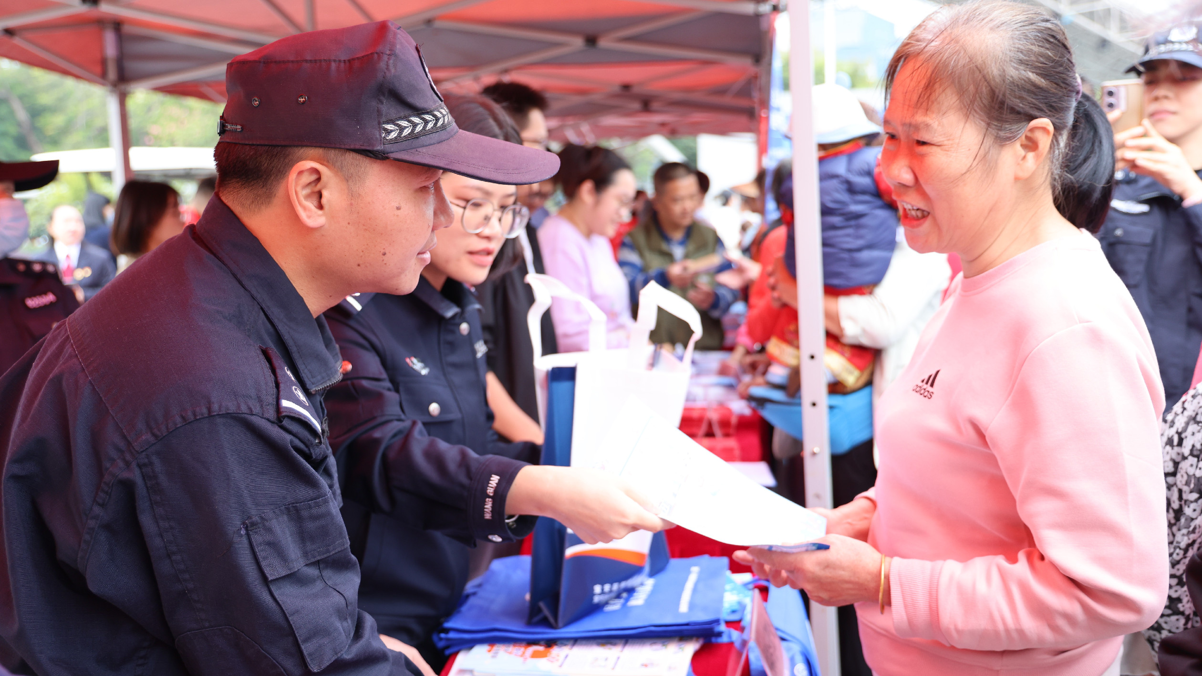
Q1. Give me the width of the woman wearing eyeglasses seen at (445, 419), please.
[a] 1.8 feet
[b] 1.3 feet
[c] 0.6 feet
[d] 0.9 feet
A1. b

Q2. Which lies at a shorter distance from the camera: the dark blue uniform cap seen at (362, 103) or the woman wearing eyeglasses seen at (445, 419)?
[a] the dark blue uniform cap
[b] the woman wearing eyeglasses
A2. a

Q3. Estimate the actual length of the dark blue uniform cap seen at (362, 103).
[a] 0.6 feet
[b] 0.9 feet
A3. b

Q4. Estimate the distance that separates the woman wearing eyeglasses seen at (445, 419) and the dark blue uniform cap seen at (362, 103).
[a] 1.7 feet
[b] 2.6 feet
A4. a

